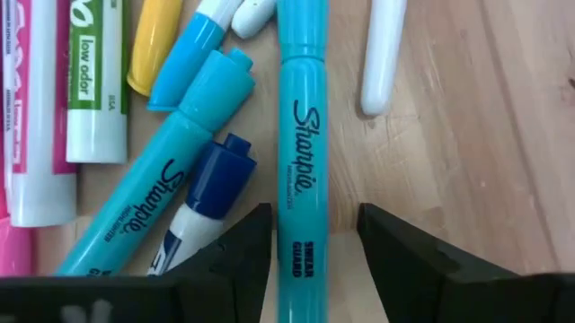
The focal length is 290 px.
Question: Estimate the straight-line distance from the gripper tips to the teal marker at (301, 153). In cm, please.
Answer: 3.1 centimeters.

